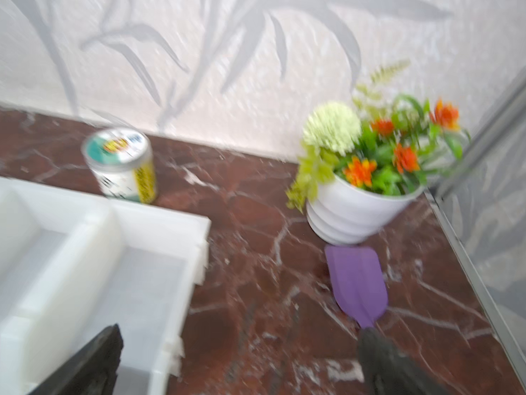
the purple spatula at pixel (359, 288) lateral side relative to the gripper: Right.
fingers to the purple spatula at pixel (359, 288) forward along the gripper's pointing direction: 6.4 inches.
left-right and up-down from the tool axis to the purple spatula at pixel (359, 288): Right: 6.0 inches, down: 5.5 inches.
